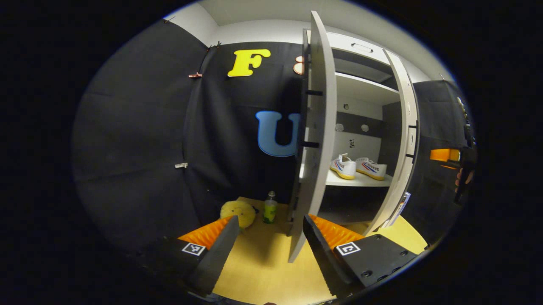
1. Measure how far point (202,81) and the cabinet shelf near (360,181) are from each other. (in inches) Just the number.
44.4
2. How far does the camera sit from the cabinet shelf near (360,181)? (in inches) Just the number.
16.8
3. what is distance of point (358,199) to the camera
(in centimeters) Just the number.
60.9
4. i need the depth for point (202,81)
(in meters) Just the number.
0.740
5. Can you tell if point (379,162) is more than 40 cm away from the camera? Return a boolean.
true
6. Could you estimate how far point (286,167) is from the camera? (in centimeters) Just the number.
83.7
